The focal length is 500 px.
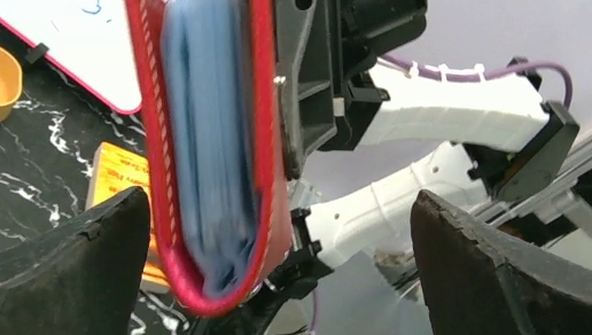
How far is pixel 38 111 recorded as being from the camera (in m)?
0.612

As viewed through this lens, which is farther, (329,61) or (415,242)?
(329,61)

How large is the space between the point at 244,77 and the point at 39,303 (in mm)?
54

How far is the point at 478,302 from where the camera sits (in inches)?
3.87

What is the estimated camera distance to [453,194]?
0.523m

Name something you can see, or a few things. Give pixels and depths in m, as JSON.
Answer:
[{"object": "card holder", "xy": [262, 86], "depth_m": 0.098}]

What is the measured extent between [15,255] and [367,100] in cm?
30.1

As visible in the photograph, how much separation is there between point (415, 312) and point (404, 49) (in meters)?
0.470

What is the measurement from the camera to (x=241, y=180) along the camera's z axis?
0.328 feet

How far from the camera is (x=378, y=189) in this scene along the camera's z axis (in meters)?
0.556

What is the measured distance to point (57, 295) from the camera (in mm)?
89

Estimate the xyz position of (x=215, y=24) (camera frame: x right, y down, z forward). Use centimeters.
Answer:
(-1.6, -2.8, 9.5)

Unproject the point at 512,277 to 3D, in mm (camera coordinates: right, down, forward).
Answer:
(36, 18, 85)

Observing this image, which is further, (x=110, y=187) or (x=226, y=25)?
(x=110, y=187)

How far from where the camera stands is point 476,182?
516 millimetres

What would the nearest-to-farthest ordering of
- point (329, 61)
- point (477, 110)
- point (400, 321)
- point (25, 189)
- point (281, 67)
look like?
point (281, 67)
point (329, 61)
point (477, 110)
point (25, 189)
point (400, 321)

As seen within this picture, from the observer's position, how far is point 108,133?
2.196ft

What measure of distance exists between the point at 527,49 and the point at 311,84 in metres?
0.584
